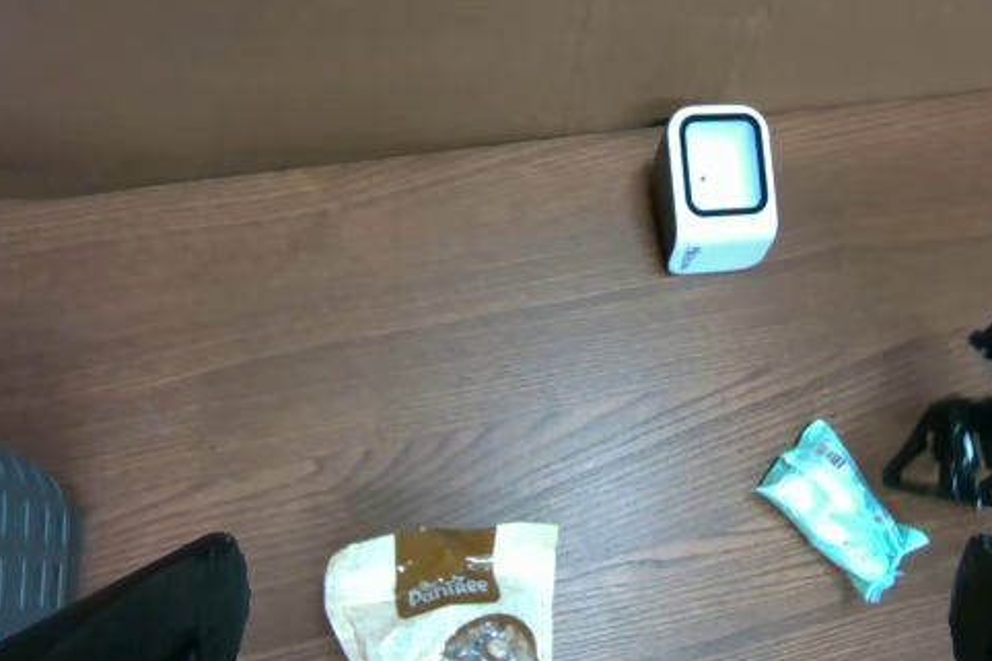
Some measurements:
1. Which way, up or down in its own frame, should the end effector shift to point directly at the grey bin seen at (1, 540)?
down
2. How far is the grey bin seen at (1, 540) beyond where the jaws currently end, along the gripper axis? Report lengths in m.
0.200
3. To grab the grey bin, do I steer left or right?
left
